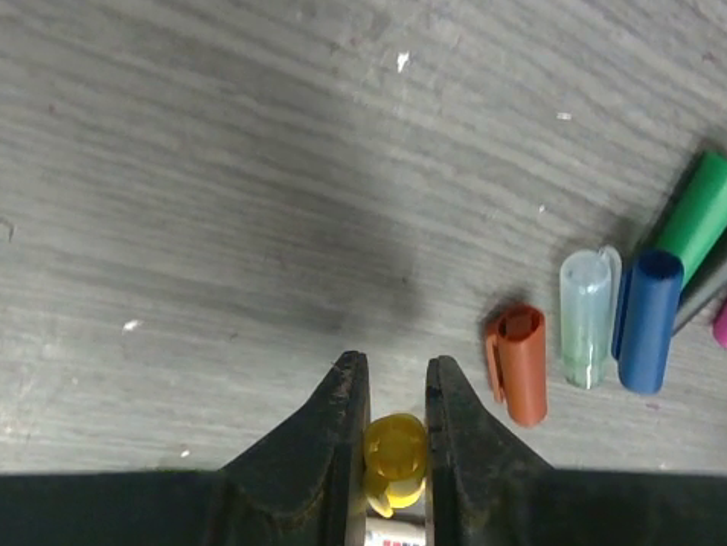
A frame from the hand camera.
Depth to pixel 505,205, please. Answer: From where the picture was taken, pixel 505,205 is about 14 cm away.
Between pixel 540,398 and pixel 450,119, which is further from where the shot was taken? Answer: Depth comparison of pixel 450,119 and pixel 540,398: the farther is pixel 540,398.
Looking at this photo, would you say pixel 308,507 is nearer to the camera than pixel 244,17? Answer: Yes
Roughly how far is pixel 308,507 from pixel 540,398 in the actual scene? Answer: The 3D distance between pixel 308,507 and pixel 540,398 comes to 12 cm.
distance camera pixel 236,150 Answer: Pixel 236,150 appears at a camera distance of 11 cm.
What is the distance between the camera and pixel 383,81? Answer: The range from the camera to pixel 383,81 is 11 cm.
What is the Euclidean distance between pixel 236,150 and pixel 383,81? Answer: The actual distance between pixel 236,150 and pixel 383,81 is close to 3 cm.
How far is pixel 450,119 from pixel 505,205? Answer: Pixel 450,119 and pixel 505,205 sit about 3 cm from each other.
